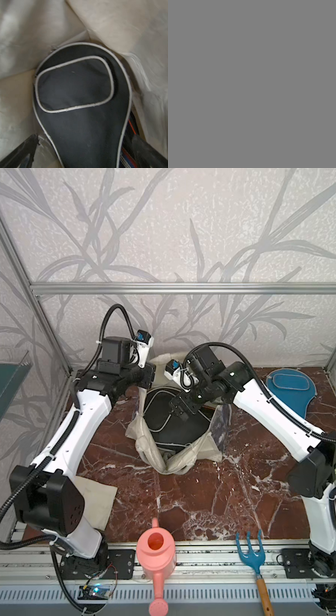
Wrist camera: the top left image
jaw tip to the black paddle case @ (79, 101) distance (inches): 3.2
